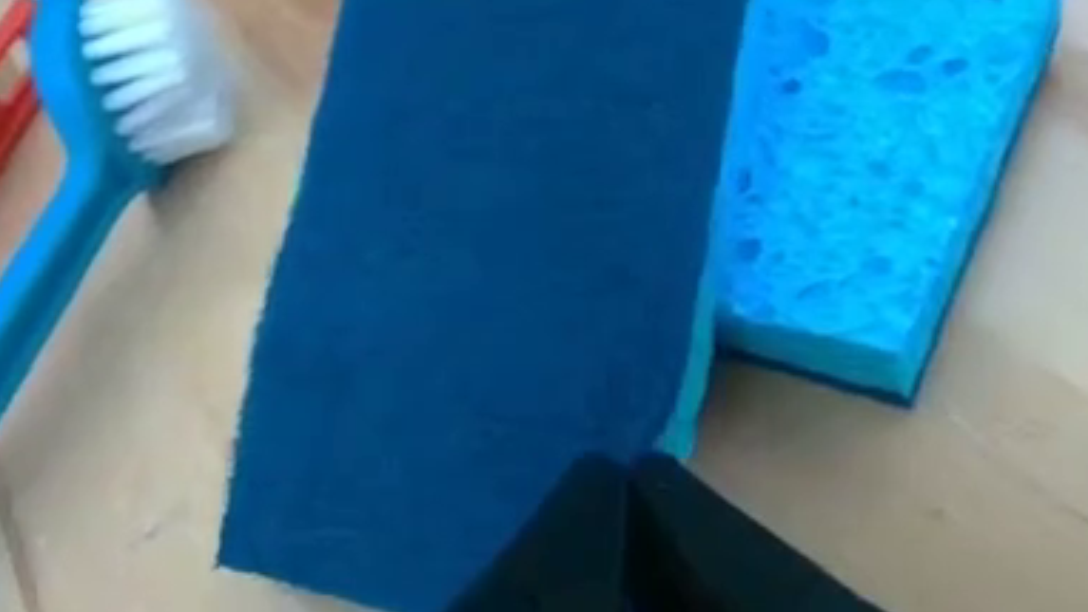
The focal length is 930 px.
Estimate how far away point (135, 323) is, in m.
0.180
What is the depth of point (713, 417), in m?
0.120
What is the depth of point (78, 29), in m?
0.176
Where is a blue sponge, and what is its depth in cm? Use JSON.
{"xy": [909, 32], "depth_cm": 11.9}
